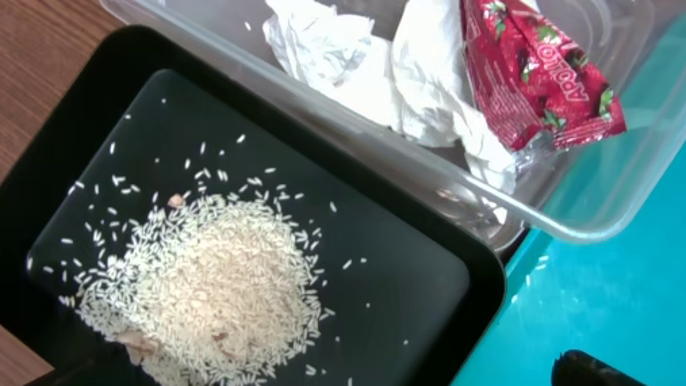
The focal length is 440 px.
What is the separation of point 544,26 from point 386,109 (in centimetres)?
8.8

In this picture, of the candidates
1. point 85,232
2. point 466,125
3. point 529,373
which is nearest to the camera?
point 466,125

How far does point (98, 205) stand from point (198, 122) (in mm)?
86

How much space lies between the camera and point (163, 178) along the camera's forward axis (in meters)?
0.287

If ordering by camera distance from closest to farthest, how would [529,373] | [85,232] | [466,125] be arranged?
[466,125] → [529,373] → [85,232]

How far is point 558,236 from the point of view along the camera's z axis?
16.4 cm

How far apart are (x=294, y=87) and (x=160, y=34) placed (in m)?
0.096

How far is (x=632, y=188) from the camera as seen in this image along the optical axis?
16.3 centimetres

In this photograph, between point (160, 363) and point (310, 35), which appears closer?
point (310, 35)

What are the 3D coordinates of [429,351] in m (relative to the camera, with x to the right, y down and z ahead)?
(0.052, 0.095, 0.258)

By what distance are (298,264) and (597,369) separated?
20.5 centimetres

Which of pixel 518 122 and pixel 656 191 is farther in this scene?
pixel 656 191

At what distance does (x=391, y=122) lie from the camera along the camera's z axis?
9.90 inches

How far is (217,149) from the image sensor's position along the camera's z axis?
286 millimetres

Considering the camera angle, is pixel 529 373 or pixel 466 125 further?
pixel 529 373

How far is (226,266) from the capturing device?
27.4 centimetres

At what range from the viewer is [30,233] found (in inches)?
11.20

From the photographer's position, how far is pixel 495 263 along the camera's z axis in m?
0.224

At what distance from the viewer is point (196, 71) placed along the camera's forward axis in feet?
0.913

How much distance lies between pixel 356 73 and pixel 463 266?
0.423ft

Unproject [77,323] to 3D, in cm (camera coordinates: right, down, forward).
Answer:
(-17.0, 8.3, 27.7)

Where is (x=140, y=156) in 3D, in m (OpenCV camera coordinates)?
(-0.134, -0.024, 0.291)

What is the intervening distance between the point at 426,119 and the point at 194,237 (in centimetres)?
16.0
